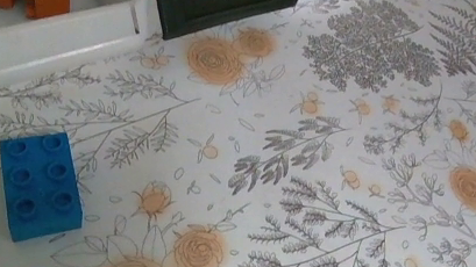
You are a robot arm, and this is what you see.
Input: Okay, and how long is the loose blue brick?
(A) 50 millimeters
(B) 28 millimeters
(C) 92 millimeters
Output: A
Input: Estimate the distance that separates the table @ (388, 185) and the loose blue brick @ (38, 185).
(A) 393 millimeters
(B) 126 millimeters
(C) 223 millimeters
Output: C
